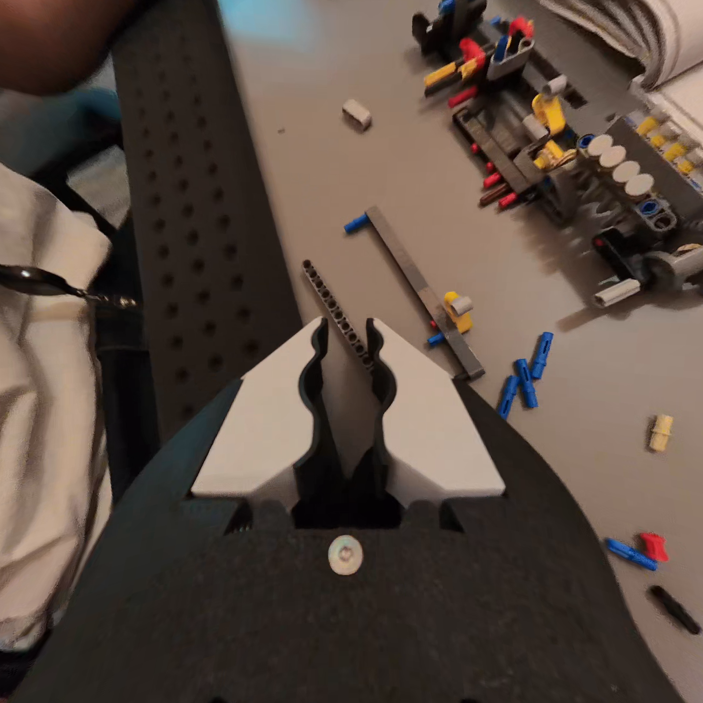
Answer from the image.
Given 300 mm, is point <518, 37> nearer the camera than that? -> Yes
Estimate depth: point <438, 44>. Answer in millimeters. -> 187 mm
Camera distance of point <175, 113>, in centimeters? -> 21.6 cm
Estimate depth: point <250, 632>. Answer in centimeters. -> 4.1 cm
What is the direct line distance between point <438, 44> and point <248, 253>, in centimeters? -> 17.9 cm
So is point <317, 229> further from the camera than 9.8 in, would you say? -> No
